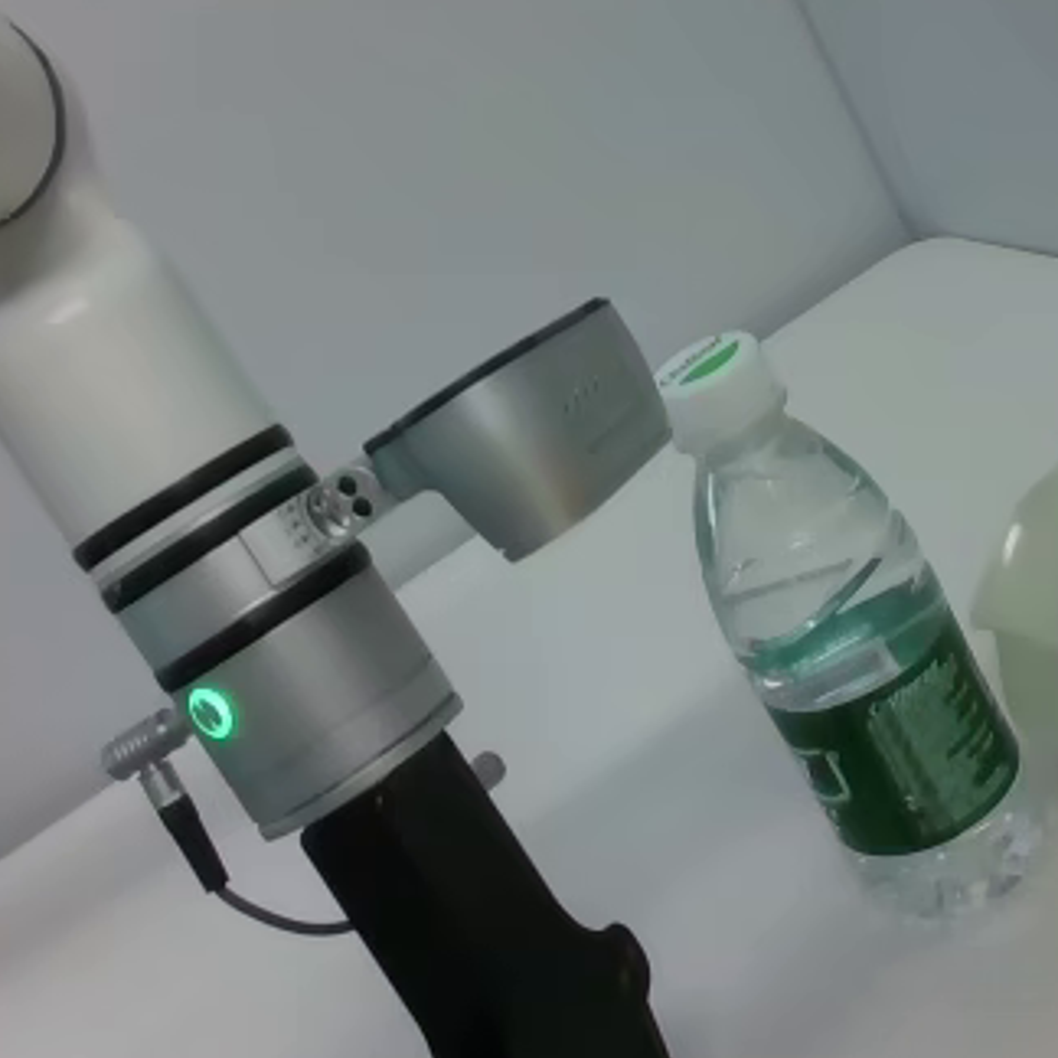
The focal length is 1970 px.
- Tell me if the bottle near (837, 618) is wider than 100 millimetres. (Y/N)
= N
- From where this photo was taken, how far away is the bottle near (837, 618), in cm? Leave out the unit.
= 52.8
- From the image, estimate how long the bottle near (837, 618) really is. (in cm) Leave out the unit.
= 17.9
